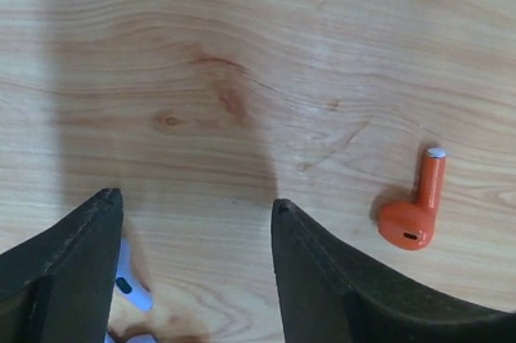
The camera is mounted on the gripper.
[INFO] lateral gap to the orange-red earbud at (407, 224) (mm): 66 right
